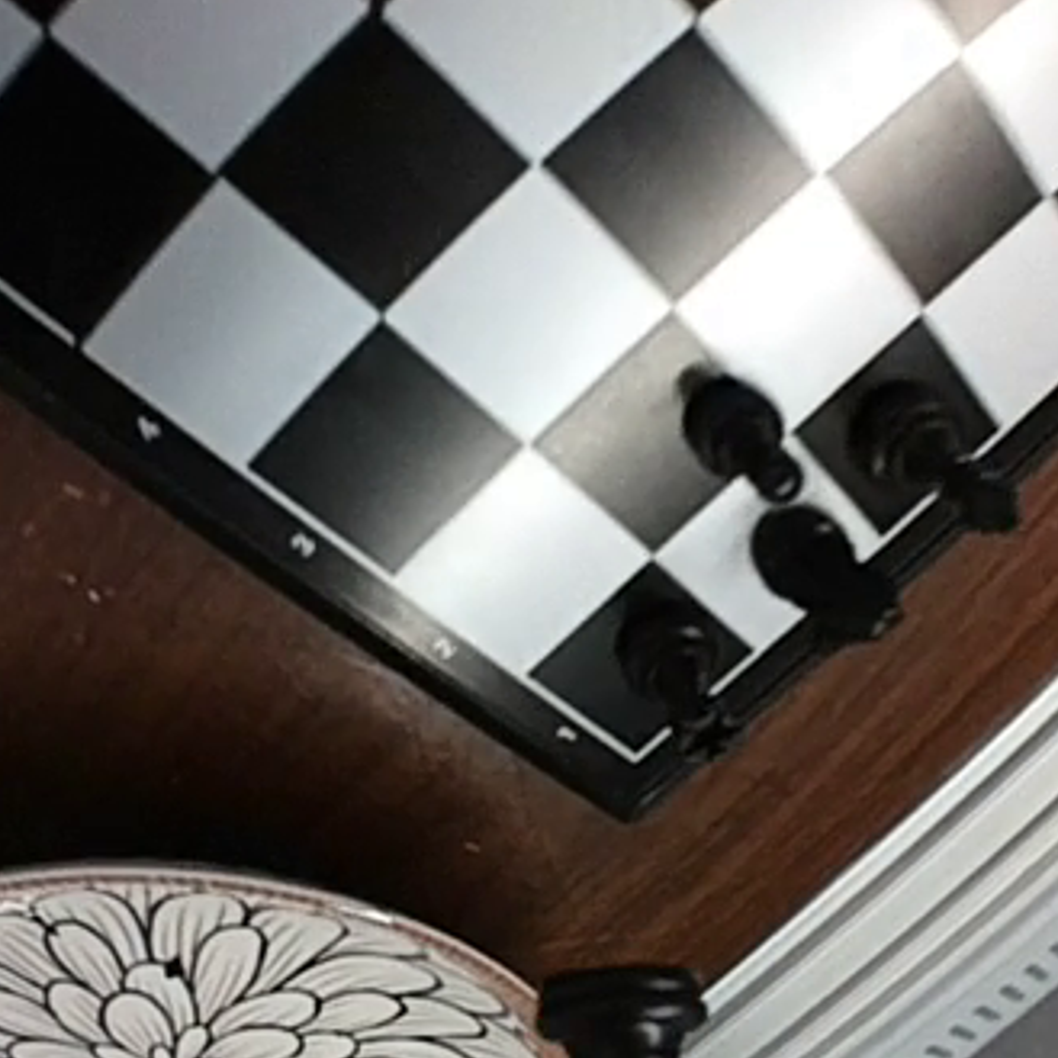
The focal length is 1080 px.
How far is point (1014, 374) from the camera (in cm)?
18.4
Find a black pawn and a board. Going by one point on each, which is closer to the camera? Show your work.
Black pawn: at (805, 557), depth ≈ 18.3 cm
Board: at (355, 175), depth ≈ 13.8 cm
Compare the depths: 13.8 < 18.3
Answer: board
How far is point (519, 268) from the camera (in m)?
0.152
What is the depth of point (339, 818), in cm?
22.0
